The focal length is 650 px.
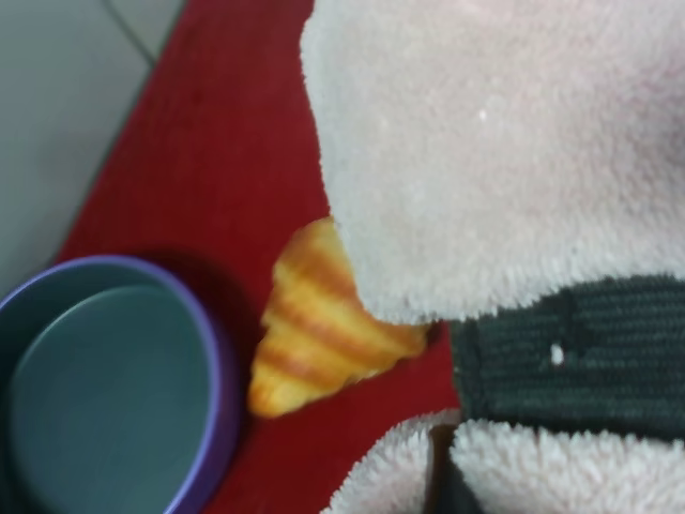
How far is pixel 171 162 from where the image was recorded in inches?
14.74

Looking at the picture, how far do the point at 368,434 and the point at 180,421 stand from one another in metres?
0.09

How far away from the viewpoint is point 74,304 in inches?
13.78

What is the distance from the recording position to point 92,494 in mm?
314

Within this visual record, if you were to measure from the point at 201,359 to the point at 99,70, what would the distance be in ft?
0.64

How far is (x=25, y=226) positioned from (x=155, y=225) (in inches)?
3.25

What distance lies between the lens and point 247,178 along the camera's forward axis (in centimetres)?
35.9

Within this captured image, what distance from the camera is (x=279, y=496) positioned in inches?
11.74

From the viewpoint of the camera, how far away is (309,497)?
295 millimetres

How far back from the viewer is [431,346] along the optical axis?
1.007ft

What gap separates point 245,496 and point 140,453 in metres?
0.06

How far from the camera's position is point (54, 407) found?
33.5 centimetres

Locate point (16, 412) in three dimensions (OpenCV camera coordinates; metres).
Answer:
(-0.172, 0.078, 0.338)

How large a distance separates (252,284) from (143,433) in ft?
0.29

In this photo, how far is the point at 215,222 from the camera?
355mm

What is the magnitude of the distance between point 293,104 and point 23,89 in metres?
0.15

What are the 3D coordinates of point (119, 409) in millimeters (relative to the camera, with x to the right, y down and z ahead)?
(-115, 73, 326)

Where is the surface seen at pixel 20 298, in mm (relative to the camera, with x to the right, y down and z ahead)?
(-168, 18, 334)
